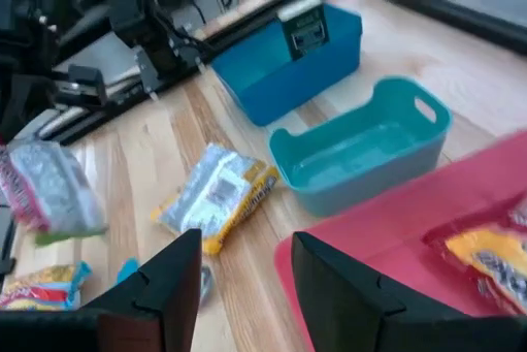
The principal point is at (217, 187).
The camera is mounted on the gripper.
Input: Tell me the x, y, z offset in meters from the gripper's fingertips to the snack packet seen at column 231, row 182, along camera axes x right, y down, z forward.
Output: (0.005, -0.025, 0.261)
